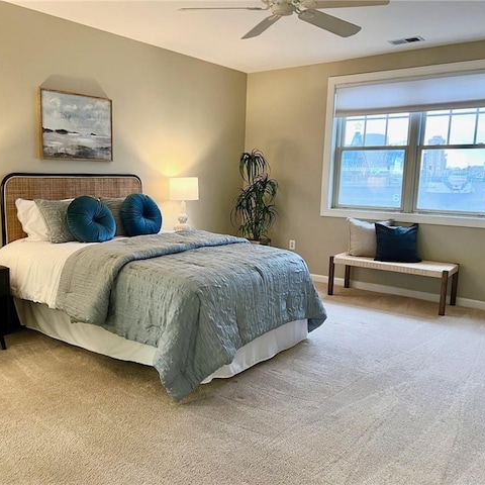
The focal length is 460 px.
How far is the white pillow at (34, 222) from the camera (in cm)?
375.4
